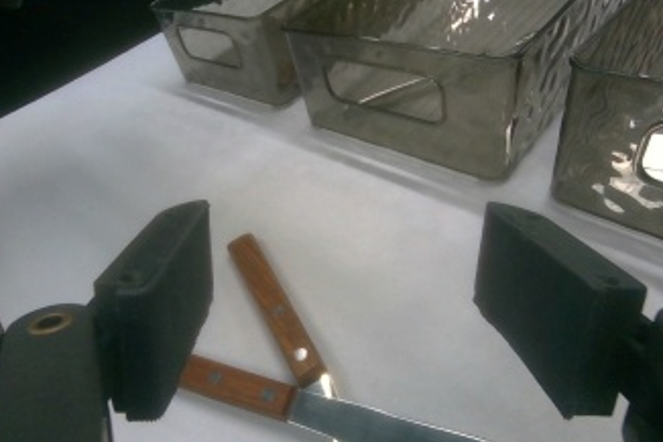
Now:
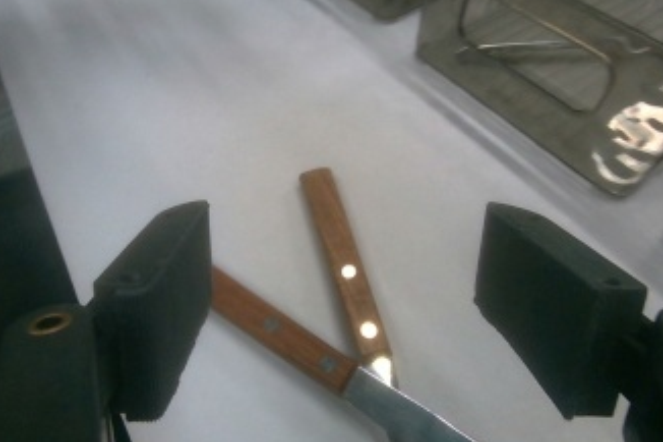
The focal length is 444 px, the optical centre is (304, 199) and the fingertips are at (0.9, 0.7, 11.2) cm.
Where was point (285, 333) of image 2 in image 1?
[228, 380]
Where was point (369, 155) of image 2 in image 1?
[285, 213]
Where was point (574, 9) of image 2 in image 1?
[415, 51]
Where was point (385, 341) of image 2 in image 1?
[318, 359]
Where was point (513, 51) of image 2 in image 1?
[389, 96]
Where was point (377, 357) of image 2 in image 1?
[316, 377]
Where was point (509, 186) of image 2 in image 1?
[408, 200]
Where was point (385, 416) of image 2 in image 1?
[328, 426]
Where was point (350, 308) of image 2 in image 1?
[281, 340]
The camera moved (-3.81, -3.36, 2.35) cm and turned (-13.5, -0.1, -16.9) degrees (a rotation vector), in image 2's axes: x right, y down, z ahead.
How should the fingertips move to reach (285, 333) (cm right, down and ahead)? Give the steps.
Match in image 1: (228, 380)
Lens distortion: small
Without the rotation = (228, 380) rotated by (13.5, 0.1, 16.9) degrees = (201, 241)
Parallax in y = 241 − 333 = -92 px
Pixels from centre = 241 − 199 = 42 px
Depth = (focal length × move down − pixels from centre × move ahead) / parallax = (444 × (-3.36) − 42 × 2.35) / (-92) = (-1491.84 − 98.7) / (-92) = -1590.54 / (-92) = 17.3 cm
Right of the camera = (x − centre x) × depth / focal length = (285 − 304) × 17.3 / 444 = -0.7 cm
Down from the camera = (y − centre y) × depth / focal length = (333 − 199) × 17.3 / 444 = 5.2 cm
Offset = (right, down, depth) − fingertips = (-0.7, 5.2, 17.3) − (0.9, 0.7, 11.2) = (-1.6, 4.5, 6.1) cm
Between the fingers? no
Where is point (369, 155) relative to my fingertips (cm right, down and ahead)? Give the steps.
Match in image 1: (285, 213)
Lens distortion: small
Without the rotation = (285, 213) rotated by (13.5, 0.1, 16.9) degrees = (298, 102)
Parallax in x = 298 − 369 = -71 px
Pixels from centre = 298 − 304 = -6 px
Depth = (focal length × move right − pixels from centre × move ahead) / parallax = (444 × (-3.81) − (-6) × 2.35) / (-71) = (-1691.64 − (-14.1)) / (-71) = -1677.54 / (-71) = 23.6 cm
Right of the camera = (x − centre x) × depth / focal length = (369 − 304) × 23.6 / 444 = 3.5 cm
Down from the camera = (y − centre y) × depth / focal length = (155 − 199) × 23.6 / 444 = -2.3 cm
Offset = (right, down, depth) − fingertips = (3.5, -2.3, 23.6) − (0.9, 0.7, 11.2) = (2.6, -3.0, 12.4) cm
Between the fingers? no
